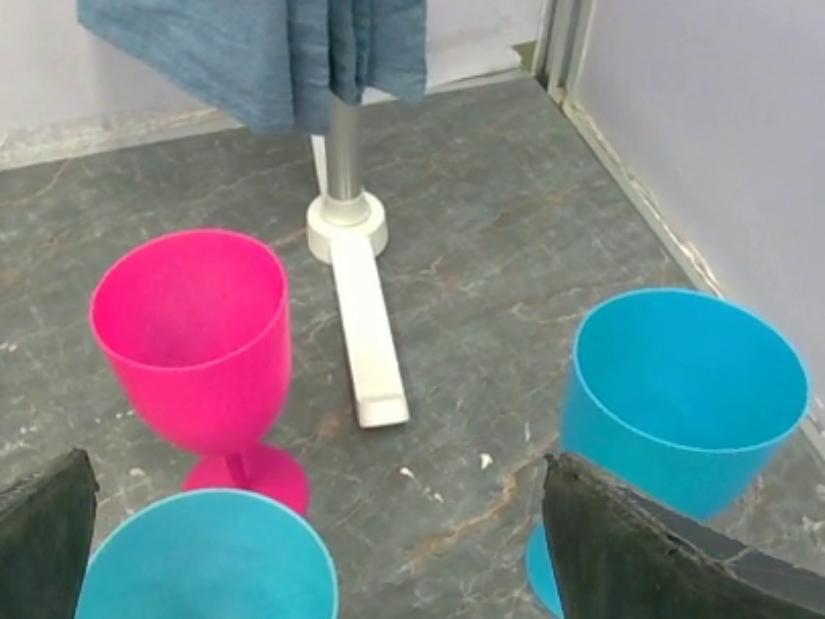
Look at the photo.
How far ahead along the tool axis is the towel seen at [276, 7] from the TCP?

28.0 cm

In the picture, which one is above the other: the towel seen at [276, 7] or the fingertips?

The towel seen at [276, 7]

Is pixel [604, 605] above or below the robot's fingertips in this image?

Below

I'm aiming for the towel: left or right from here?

Left

